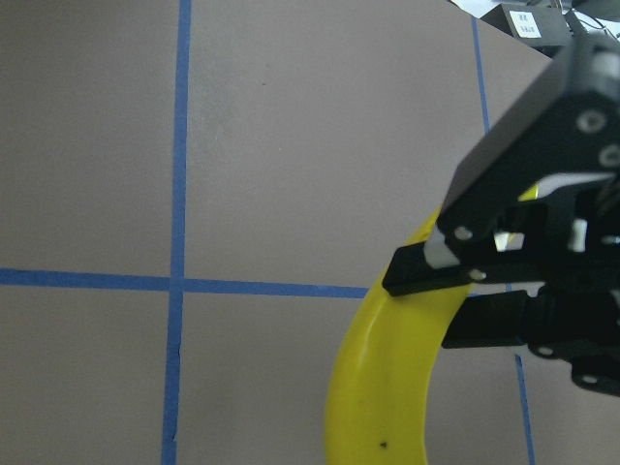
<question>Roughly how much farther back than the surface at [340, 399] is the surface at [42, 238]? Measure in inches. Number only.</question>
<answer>4.6</answer>
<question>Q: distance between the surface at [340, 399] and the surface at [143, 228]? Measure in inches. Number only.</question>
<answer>8.3</answer>
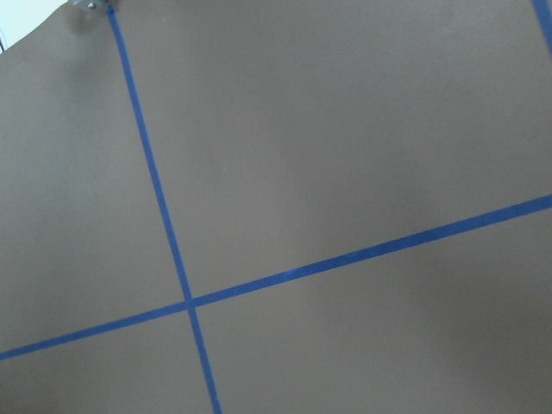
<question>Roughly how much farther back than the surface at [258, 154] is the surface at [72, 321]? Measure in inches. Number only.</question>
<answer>3.8</answer>
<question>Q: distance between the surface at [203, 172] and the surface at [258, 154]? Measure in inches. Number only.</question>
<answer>2.7</answer>
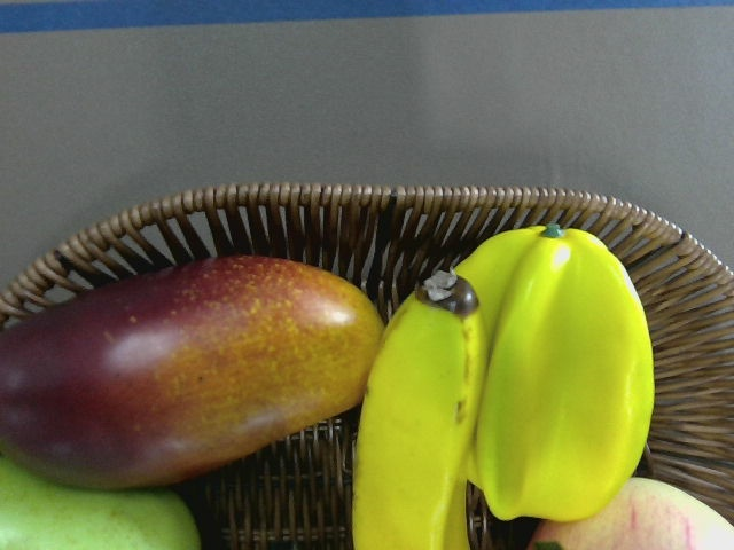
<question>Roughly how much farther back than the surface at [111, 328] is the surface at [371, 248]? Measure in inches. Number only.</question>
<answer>2.1</answer>
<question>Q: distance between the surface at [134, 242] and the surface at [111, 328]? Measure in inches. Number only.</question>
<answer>1.5</answer>
